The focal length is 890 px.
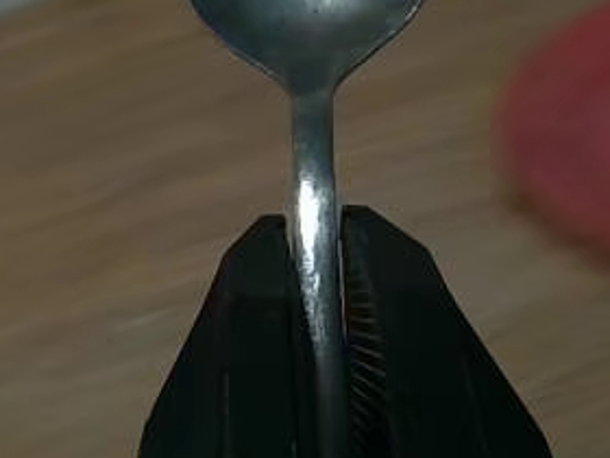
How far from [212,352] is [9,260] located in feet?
1.190

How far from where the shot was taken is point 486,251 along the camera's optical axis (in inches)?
12.43

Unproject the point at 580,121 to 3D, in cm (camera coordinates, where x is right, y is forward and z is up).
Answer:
(10.5, 34.9, 4.2)

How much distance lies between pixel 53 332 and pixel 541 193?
0.640ft

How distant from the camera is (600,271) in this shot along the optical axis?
28.9cm

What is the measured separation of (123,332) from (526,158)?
16.6cm

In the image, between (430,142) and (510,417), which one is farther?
(430,142)

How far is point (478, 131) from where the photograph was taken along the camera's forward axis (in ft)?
1.246

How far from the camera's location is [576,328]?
27.3cm

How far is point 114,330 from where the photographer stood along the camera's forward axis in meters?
0.344

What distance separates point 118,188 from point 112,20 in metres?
0.325

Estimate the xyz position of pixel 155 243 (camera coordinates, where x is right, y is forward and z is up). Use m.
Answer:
(-0.066, 0.390, -0.006)

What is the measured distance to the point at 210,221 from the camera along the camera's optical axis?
1.282 ft

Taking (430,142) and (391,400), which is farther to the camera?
(430,142)

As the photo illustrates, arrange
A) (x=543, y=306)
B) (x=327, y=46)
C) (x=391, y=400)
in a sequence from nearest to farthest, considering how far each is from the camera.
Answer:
(x=391, y=400) < (x=327, y=46) < (x=543, y=306)

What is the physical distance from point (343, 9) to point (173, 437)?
63 mm

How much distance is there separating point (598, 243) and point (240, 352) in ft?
0.798

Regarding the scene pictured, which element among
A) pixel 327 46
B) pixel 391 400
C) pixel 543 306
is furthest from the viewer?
pixel 543 306

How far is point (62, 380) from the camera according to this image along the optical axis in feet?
1.072

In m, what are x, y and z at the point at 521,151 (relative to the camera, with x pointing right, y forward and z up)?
(0.081, 0.341, 0.030)

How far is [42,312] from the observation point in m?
0.370

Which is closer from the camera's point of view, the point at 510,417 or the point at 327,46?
the point at 510,417

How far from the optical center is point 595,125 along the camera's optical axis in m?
0.344
